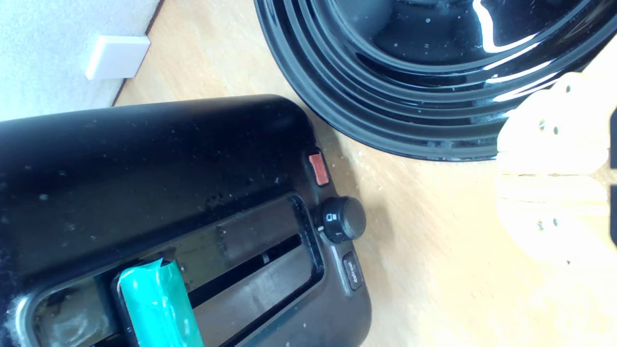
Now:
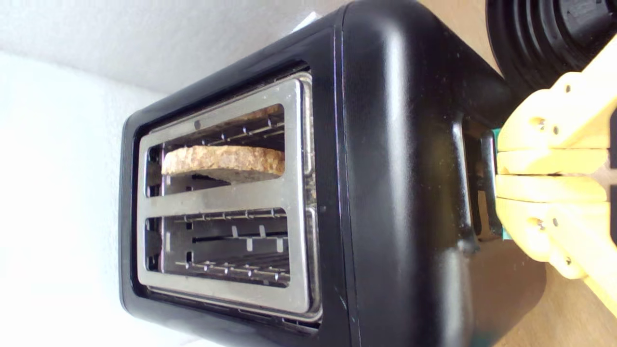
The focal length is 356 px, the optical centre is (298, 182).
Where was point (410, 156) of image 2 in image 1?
out of view
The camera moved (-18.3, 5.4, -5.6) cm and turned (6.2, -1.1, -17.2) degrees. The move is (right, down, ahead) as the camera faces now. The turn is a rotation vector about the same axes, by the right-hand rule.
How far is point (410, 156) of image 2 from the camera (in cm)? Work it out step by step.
In image 1: out of view, so can't triangulate
Depth by eye ≈ 17.6 cm
